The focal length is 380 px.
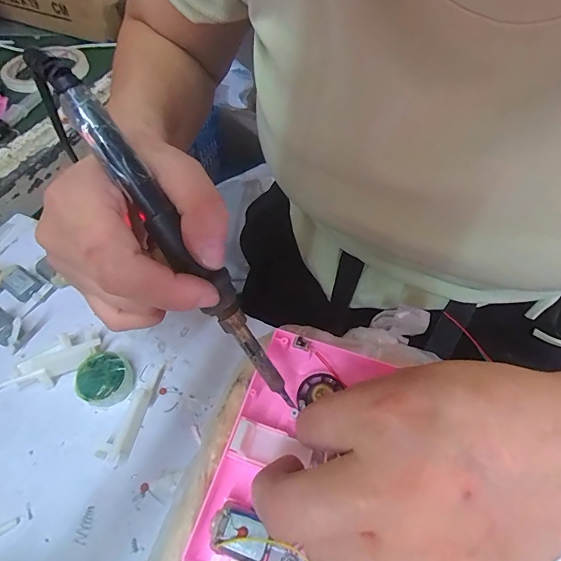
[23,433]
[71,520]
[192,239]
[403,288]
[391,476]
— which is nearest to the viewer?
[391,476]

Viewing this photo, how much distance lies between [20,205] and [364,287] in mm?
338

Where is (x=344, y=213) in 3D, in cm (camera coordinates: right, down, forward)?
(4.3, -4.5, 25.5)

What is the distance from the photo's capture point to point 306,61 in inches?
8.11

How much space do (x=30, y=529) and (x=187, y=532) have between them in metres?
0.104

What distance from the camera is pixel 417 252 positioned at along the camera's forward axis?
0.243 m

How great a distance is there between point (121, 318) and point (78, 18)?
0.484 metres

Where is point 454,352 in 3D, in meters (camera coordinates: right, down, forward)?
(0.147, 0.060, 0.325)

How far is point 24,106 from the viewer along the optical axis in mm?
423

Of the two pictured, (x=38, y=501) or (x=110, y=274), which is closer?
(x=110, y=274)

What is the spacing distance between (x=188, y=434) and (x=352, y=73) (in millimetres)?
231

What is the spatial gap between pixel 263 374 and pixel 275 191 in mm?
332

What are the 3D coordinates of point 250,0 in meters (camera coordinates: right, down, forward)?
(-0.018, -0.171, 0.227)

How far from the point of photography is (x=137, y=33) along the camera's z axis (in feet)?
1.035

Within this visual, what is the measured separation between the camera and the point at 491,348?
337 millimetres

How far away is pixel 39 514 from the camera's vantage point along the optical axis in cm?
22.7

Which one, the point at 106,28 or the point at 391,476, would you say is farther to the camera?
the point at 106,28

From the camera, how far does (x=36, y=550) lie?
8.56 inches

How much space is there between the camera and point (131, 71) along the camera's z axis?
0.294m

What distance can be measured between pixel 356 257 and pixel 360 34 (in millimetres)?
205

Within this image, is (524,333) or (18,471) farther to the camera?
(524,333)

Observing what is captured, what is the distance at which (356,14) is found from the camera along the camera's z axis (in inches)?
6.83

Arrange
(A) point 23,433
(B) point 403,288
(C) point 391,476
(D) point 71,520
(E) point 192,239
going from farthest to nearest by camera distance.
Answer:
(B) point 403,288
(A) point 23,433
(D) point 71,520
(E) point 192,239
(C) point 391,476
